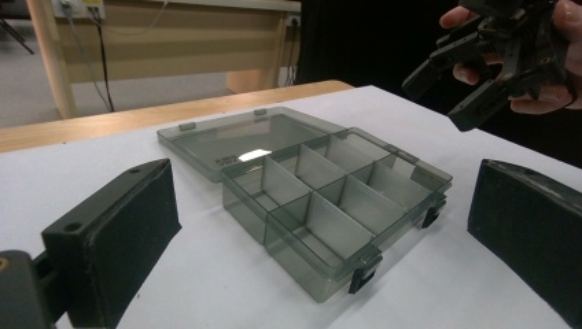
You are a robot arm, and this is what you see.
**Question:** Estimate, in the real 3D scene, the distance from the surface at column 154, row 65 to the surface at column 232, row 255. Use m. Round it.
**Answer:** 1.5m

**Question:** closer one? the surface at column 282, row 217 / the surface at column 146, row 56
**Answer:** the surface at column 282, row 217

**Question:** Which is the more distant of the surface at column 172, row 299 and the surface at column 317, row 43?
**Answer:** the surface at column 317, row 43

